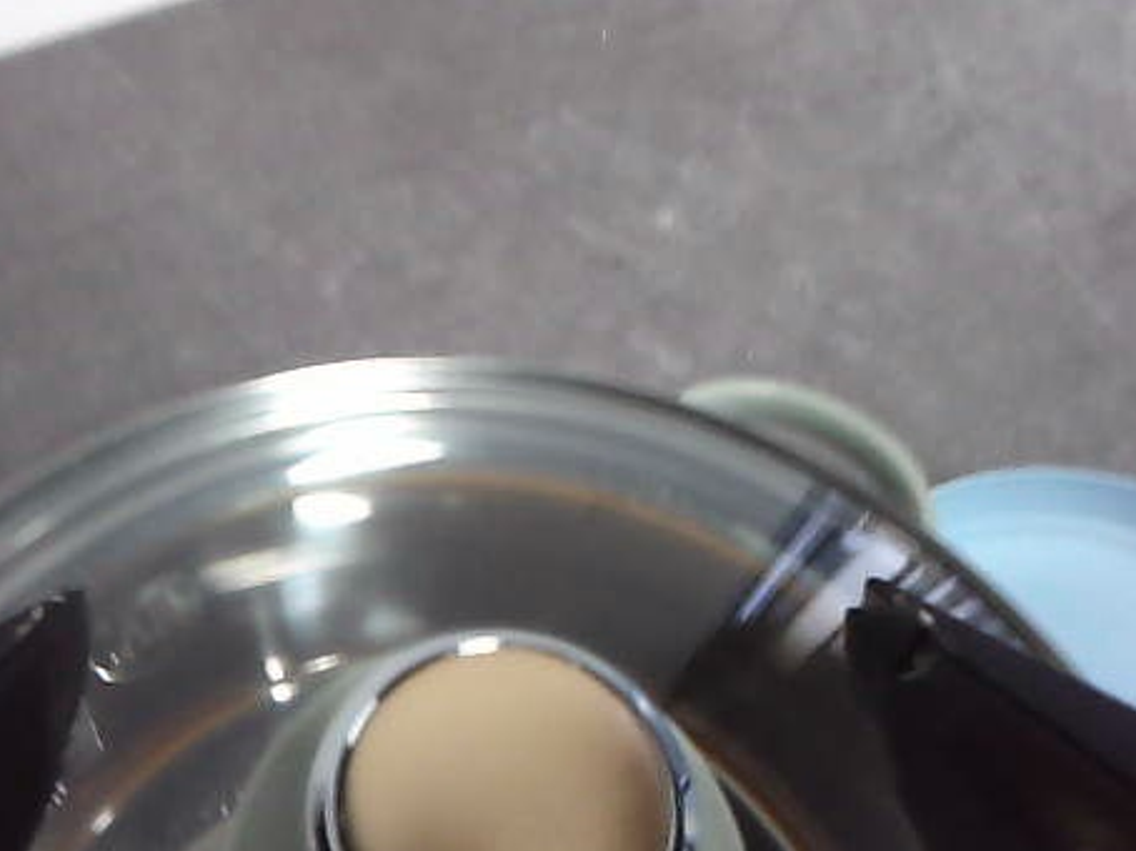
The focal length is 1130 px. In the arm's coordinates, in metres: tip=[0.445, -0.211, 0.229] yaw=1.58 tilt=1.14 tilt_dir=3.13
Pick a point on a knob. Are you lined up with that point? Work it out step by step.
Knob: pixel (506, 804)
Where the gripper would land if lowered straight down: (469, 710)
Error right in the picture: about 0.005 m
Error up in the picture: about -0.013 m
Picture right, in the arm's axes = (cos(yaw), sin(yaw)) = (cos(1.58), sin(1.58)) = (-0.009, 1.000)
Picture up, in the arm's axes = (-sin(yaw), cos(yaw)) = (-1.000, -0.009)
Move = error right * picture right + error up * picture up = 0.005 * (-0.009, 1.000) + (-0.013) * (-1.000, -0.009) = (0.013, 0.005) m
Goal = tip + move = (0.445, -0.211) + (0.013, 0.005) = (0.458, -0.206) m
Length of the move = sqrt(0.013^2 + 0.005^2) = 0.014 m
Lined up (within 0.02 m)? 0.014 < 0.02, so yes
